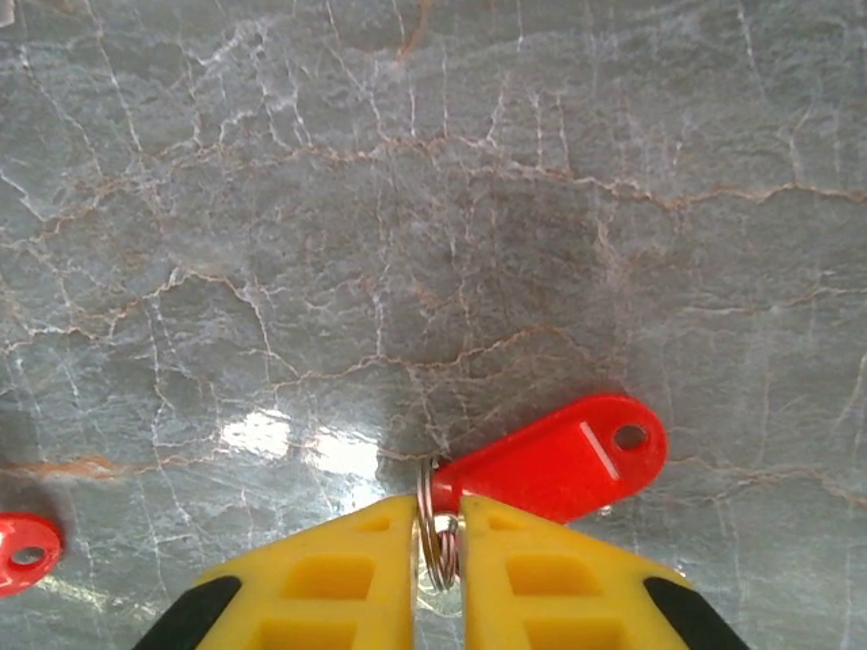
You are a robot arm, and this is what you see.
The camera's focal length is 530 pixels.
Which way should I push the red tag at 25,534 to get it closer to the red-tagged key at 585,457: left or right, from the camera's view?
right

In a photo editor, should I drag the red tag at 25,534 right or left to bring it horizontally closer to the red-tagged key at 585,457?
right

